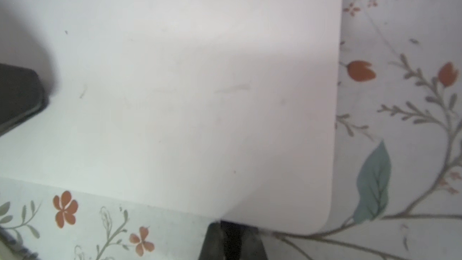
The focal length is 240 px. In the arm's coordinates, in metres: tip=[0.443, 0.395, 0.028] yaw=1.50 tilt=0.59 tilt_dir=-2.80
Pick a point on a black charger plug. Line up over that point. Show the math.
Black charger plug: at (231, 246)
Spot straight below the gripper: (234, 238)
Gap right in the image ≈ -0.001 m
Gap up in the image ≈ -0.003 m
Image right, in the arm's axes = (cos(yaw), sin(yaw)) = (cos(1.50), sin(1.50)) = (0.071, 0.997)
Image up, in the arm's axes = (-sin(yaw), cos(yaw)) = (-0.997, 0.071)
Move = gap right · image right + gap up · image up = -0.001 · (0.071, 0.997) + (-0.003) · (-0.997, 0.071) = (0.003, -0.001) m
Target = tip + move = (0.443, 0.395) + (0.003, -0.001) = (0.446, 0.394) m
Length of the move = √(0.003² + (-0.001)²) = 0.003 m
Already lined up (within 0.02 m)? 0.003 < 0.02, so yes
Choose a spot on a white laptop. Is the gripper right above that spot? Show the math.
White laptop: at (153, 42)
Spot straight below the gripper: (234, 238)
Gap right in the image ≈ -0.027 m
Gap up in the image ≈ 0.071 m
Image right, in the arm's axes = (cos(yaw), sin(yaw)) = (cos(1.50), sin(1.50)) = (0.071, 0.997)
Image up, in the arm's axes = (-sin(yaw), cos(yaw)) = (-0.997, 0.071)
Move = gap right · image right + gap up · image up = -0.027 · (0.071, 0.997) + 0.071 · (-0.997, 0.071) = (-0.073, -0.022) m
Target = tip + move = (0.443, 0.395) + (-0.073, -0.022) = (0.370, 0.373) m
Length of the move = √((-0.073)² + (-0.022)²) = 0.076 m
Lined up (within 0.02 m)? 0.076 ≥ 0.02, so no
